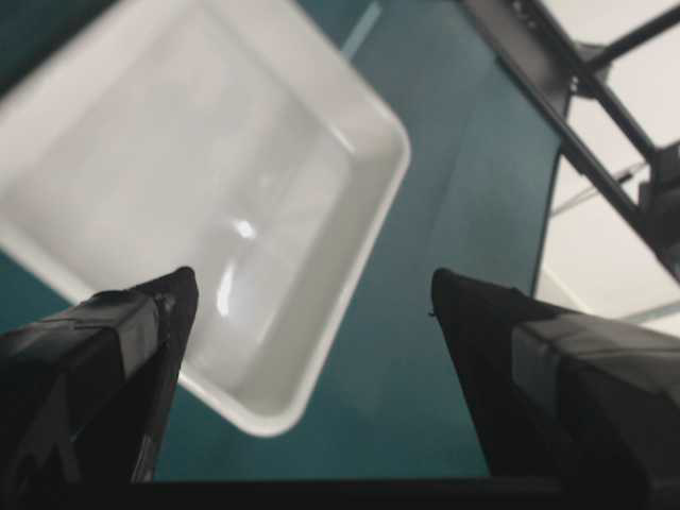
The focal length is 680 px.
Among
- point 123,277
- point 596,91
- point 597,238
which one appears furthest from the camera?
point 597,238

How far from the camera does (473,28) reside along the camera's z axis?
0.741 meters

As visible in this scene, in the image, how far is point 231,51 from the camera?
1.632 ft

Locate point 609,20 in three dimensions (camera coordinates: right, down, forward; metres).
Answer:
(0.572, -0.467, 1.365)

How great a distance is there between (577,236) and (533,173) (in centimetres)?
130.5

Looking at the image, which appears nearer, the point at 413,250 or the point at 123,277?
the point at 123,277

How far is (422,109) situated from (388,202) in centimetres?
16.9

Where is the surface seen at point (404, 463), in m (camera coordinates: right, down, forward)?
(0.054, 0.150, 0.476)

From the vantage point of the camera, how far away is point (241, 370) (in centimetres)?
41.7

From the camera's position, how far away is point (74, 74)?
1.277 ft

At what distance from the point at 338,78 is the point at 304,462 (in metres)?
0.281

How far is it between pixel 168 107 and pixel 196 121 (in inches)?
0.82

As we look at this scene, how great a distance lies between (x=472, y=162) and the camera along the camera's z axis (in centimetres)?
65.8

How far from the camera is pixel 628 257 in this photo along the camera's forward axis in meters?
1.947

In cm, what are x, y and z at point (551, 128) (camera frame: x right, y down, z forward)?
(26.4, -14.4, 79.4)

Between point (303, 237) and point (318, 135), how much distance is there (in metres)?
0.093

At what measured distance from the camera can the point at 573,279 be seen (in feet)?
6.826

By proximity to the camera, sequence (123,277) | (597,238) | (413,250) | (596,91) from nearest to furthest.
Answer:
(123,277)
(413,250)
(596,91)
(597,238)

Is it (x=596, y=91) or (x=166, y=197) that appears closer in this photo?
(x=166, y=197)

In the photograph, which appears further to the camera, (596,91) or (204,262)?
(596,91)

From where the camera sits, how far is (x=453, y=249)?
594mm

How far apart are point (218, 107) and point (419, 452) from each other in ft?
0.934

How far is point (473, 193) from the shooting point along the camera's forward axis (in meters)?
0.642
